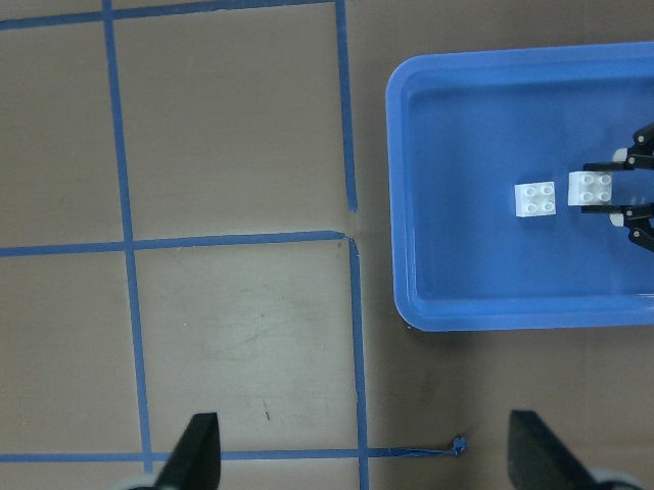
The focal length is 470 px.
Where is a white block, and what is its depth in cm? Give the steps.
Location: (534, 198)
Opposite edges: (534, 182), (536, 216)
Size in pixels = sqrt((536 - 534)^2 + (216 - 182)^2) = 34 px
Actual size ≈ 3.3 cm
Distance = focal length * actual size / size in pixels = 470 * 3.3 / 34 = 45.6 cm
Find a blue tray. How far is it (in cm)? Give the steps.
Location: (482, 123)
Opposite edges: (519, 50), (528, 326)
Size in pixels = sqrt((528 - 519)^2 + (326 - 50)^2) = 276 px
Actual size ≈ 26.5 cm
Distance = focal length * actual size / size in pixels = 470 * 26.5 / 276 = 45.1 cm
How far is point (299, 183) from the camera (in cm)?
49.7
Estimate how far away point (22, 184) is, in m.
0.513
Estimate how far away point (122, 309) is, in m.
0.519
